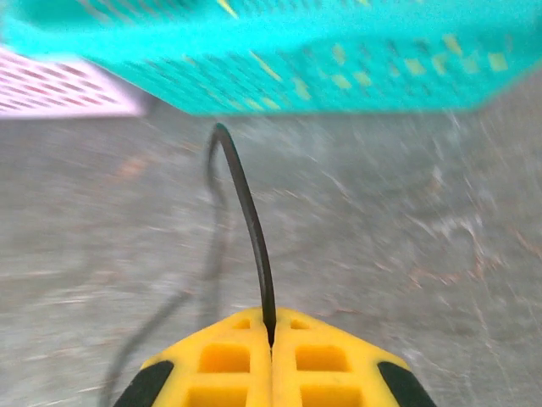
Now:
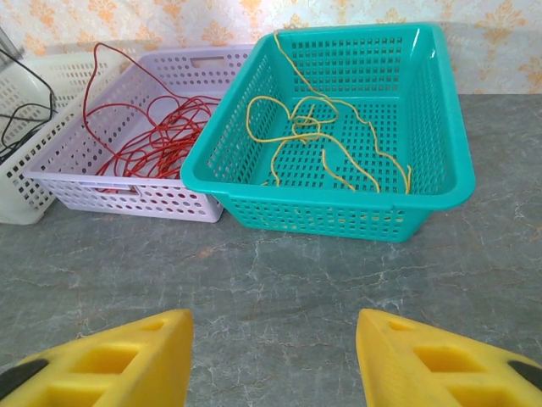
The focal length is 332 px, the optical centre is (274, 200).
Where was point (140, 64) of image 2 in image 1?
out of view
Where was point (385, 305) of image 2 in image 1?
[449, 232]
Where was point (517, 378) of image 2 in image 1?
on the gripper
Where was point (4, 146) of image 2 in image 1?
out of view
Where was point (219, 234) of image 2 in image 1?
[151, 133]
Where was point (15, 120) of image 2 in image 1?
out of view
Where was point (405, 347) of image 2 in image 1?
on the gripper
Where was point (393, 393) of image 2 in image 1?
on the gripper
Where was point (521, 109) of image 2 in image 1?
out of view
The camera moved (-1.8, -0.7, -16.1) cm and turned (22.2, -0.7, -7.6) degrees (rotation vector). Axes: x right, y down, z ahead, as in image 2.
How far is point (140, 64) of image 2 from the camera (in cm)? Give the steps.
In image 1: out of view, so can't triangulate
Estimated depth ≈ 59.9 cm
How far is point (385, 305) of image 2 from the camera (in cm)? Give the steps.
In image 1: (449, 232)
Lens distortion: small
Corrected for the turn = (449, 232) rotated by (-22.2, 0.7, 7.6) degrees = (463, 403)
Disparity in y = 403 - 305 = 98 px
Pixels from centre = 403 - 200 = 203 px
Depth = (focal length * move down - pixels from centre * move ahead) / disparity = (332 * (-0.7) - 203 * (-16.1)) / 98 = (-232.4 - (-3268.3)) / 98 = 3035.9 / 98 = 31.0 cm
